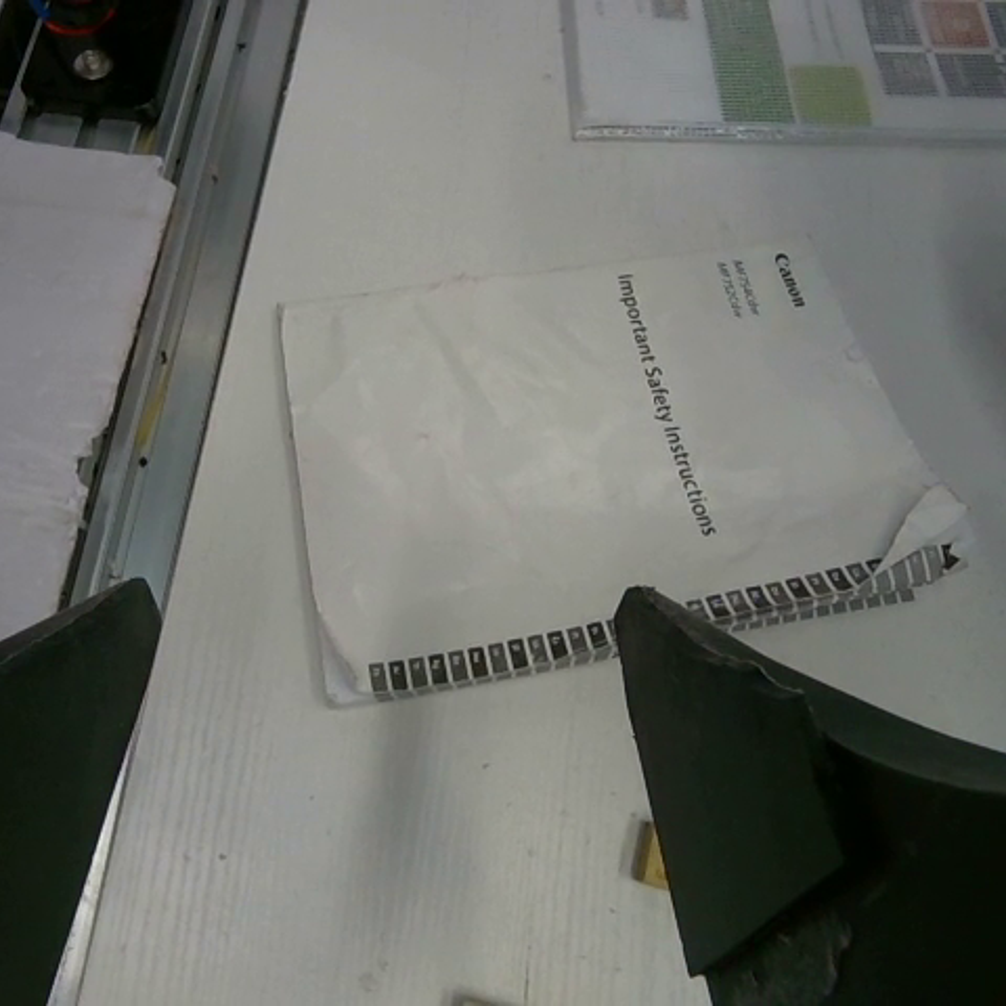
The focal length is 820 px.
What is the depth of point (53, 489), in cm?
34.4
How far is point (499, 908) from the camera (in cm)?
29.8
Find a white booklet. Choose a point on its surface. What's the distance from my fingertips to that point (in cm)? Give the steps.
Where the fingertips would meet: pixel (385, 606), depth ≈ 14.9 cm
White booklet: pixel (525, 445), depth ≈ 35.1 cm
Ahead = object depth - fingertip depth = 35.1 - 14.9 = 20.2 cm
Right of the fingertips ≈ 5.1 cm
Down from the fingertips ≈ -4.6 cm
Straight-line distance = √(ahead² + right² + down²) = √(20.2² + 5.1² + (-4.6)²) = 21.3 cm
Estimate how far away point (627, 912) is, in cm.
29.9
